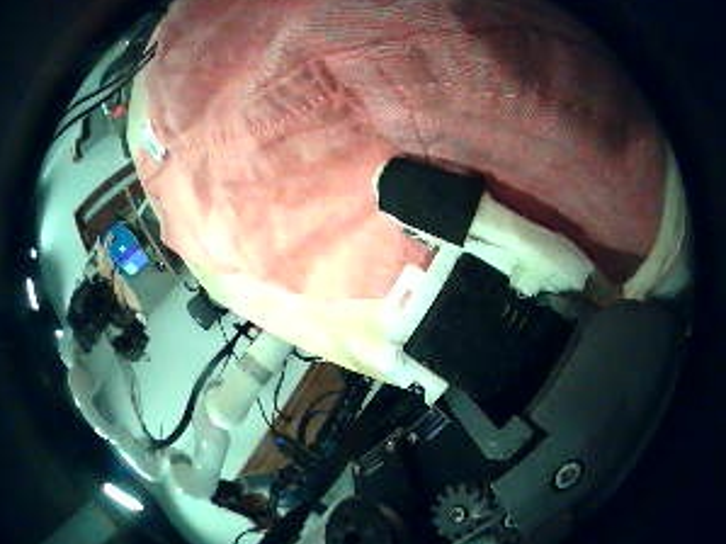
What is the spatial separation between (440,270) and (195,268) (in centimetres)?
69.1

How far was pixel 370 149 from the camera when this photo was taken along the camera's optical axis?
6.6 cm

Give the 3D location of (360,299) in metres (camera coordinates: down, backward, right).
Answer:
(0.022, -0.140, -0.002)

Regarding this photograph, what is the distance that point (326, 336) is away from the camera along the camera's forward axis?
232 mm

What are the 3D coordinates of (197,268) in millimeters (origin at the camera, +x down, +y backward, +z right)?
(-9, -429, -499)

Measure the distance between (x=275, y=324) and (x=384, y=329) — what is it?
260mm

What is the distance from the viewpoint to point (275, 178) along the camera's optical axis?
0.097 meters

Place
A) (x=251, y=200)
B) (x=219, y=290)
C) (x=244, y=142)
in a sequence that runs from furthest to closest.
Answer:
(x=219, y=290) → (x=251, y=200) → (x=244, y=142)

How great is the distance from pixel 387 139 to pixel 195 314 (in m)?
2.533

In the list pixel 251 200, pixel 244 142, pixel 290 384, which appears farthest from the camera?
pixel 290 384

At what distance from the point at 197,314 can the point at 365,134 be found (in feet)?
8.258

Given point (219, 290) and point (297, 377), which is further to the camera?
point (297, 377)

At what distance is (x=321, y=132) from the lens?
0.068 meters

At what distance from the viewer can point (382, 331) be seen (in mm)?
158

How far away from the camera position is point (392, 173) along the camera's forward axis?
0.211 ft

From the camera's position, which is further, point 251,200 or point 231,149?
point 251,200

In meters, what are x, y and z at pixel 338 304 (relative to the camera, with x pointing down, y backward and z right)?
(0.029, -0.160, -0.022)

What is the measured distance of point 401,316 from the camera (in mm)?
132

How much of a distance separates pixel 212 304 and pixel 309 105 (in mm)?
2500

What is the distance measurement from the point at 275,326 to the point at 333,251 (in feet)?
0.982

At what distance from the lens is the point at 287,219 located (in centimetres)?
11.7

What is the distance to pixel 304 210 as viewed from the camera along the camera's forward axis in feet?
0.343

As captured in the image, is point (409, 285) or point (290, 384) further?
point (290, 384)
